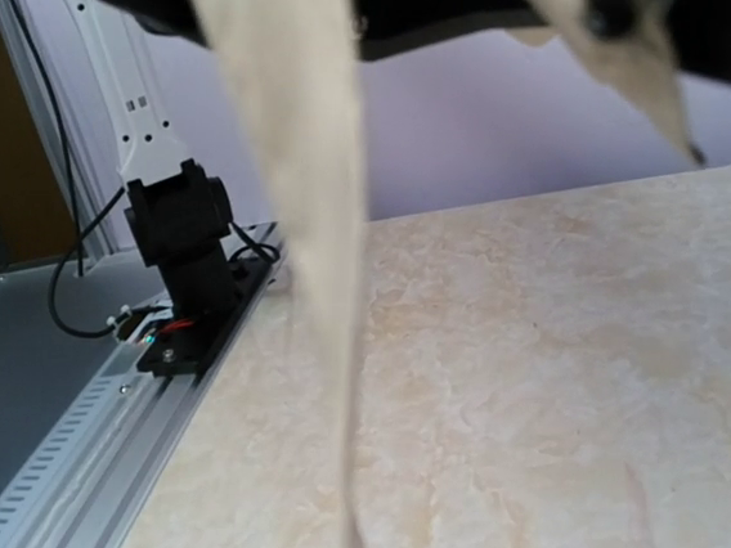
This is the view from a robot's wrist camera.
Between pixel x=581, y=139 and the metal rail near x=111, y=443, how far is it, in centimeters? 56.1 cm
How far off is the metal rail near x=111, y=443 from whoever took this picture, in centimeters? 46.6 cm
is pixel x=219, y=529 closer than 90 cm to the camera
Return a boolean. true
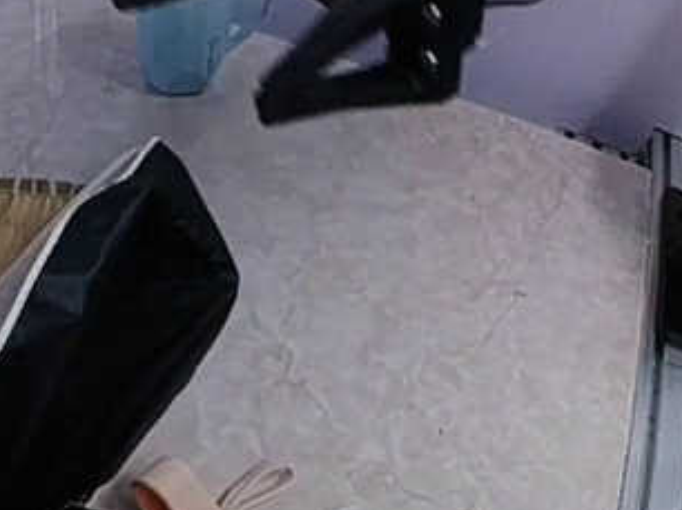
Between pixel x=515, y=344 and the metal rail near x=680, y=459, how far is it, in centimeters? 13.3 cm
How far off is the metal rail near x=680, y=459 from whoever took this picture, in centimeters? 45.3 cm
is the pale blue cup near x=197, y=36 closer than 100 cm to the camera
Return a boolean. true
